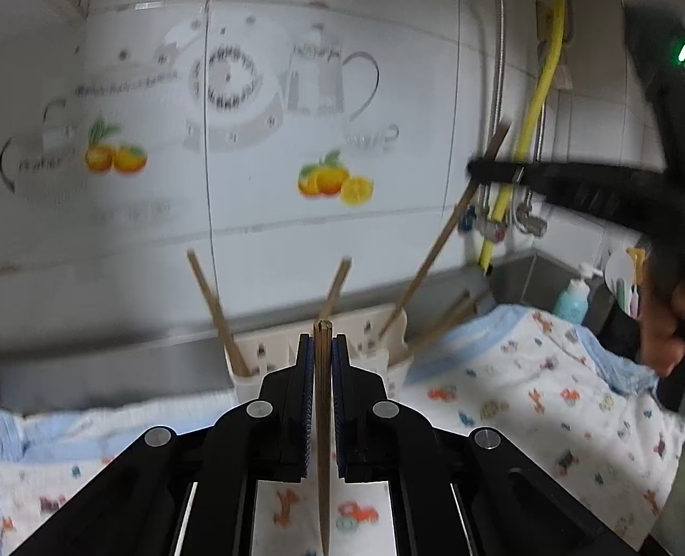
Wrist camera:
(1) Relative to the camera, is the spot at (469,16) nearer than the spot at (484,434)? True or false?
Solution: False
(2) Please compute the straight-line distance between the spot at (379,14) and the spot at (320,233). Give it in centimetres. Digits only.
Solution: 28.3
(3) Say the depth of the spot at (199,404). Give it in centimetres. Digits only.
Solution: 36.8
